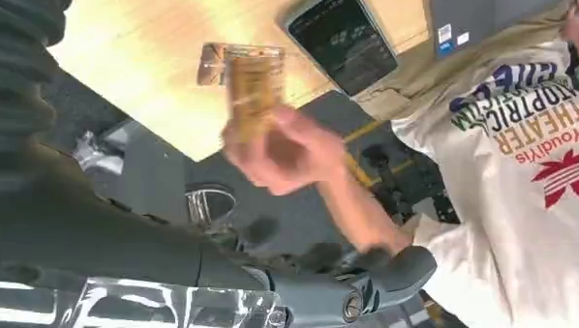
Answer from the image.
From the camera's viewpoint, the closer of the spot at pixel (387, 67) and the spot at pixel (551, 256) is the spot at pixel (387, 67).
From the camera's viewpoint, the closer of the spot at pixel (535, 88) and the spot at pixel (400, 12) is the spot at pixel (400, 12).
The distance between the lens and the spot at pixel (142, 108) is 45.6 cm.
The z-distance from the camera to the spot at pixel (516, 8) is 47.7 cm.
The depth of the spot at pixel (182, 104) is 46.7 cm.
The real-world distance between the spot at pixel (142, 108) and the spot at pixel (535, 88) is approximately 66.0 cm.
